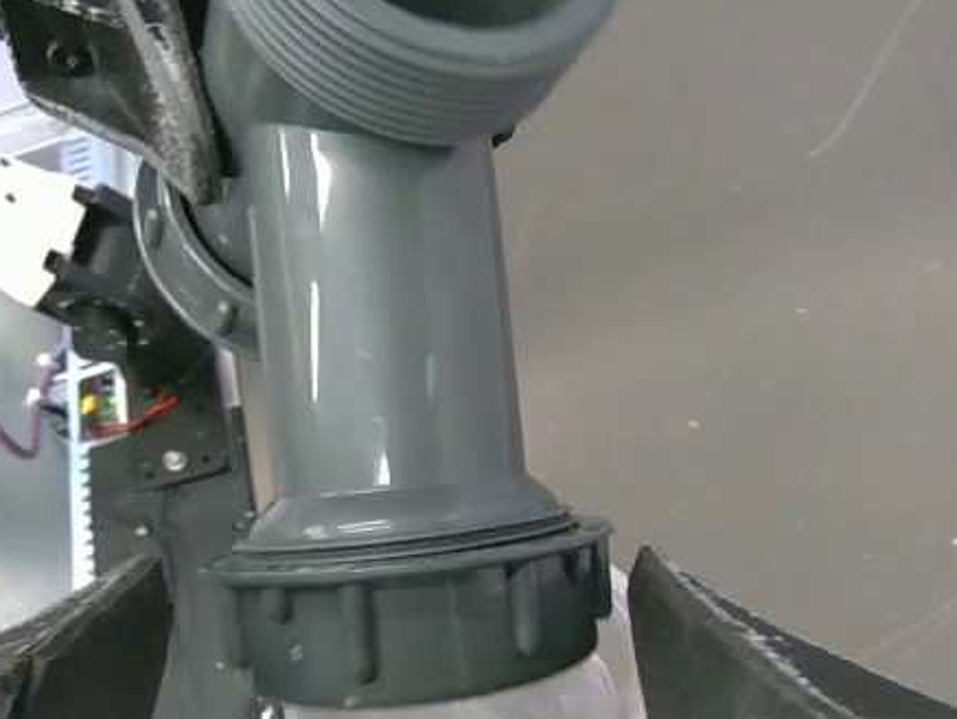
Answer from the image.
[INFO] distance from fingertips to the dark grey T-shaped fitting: 1.6 inches
